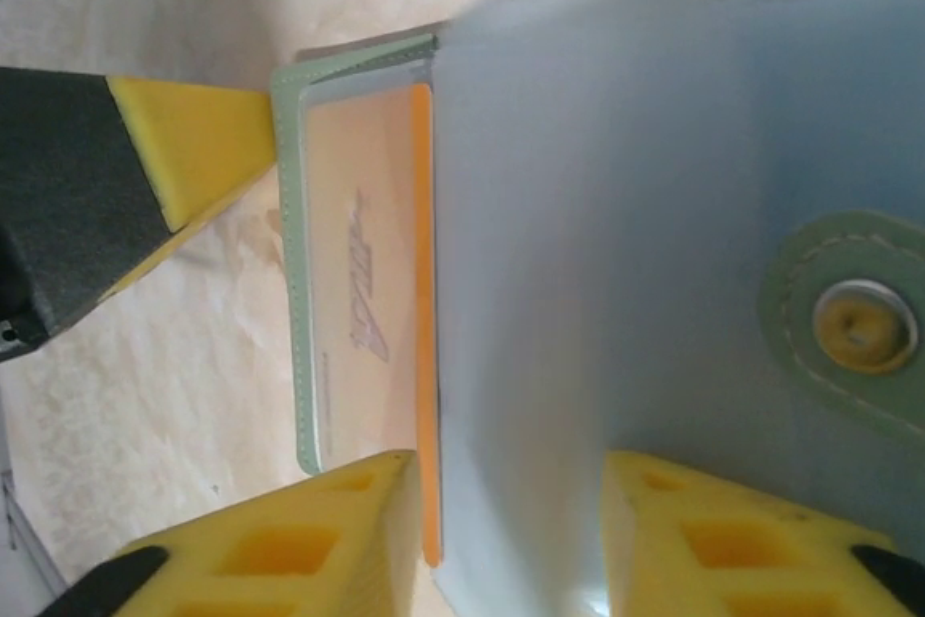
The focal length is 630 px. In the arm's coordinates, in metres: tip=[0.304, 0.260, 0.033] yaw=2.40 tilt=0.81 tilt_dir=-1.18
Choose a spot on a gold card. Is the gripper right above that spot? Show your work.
Gold card: at (366, 300)
Where the gripper would land: (570, 447)
Gap right in the image: about -0.059 m
Gap up in the image: about 0.015 m
Image right, in the arm's axes = (cos(yaw), sin(yaw)) = (cos(2.40), sin(2.40)) = (-0.737, 0.675)
Image up, in the arm's axes = (-sin(yaw), cos(yaw)) = (-0.675, -0.737)
Move = gap right * image right + gap up * image up = -0.059 * (-0.737, 0.675) + 0.015 * (-0.675, -0.737) = (0.033, -0.051) m
Goal = tip + move = (0.304, 0.260) + (0.033, -0.051) = (0.337, 0.209) m
Distance to move = sqrt(0.033^2 + (-0.051)^2) = 0.061 m
Lined up (within 0.02 m)? 0.061 >= 0.02, so no
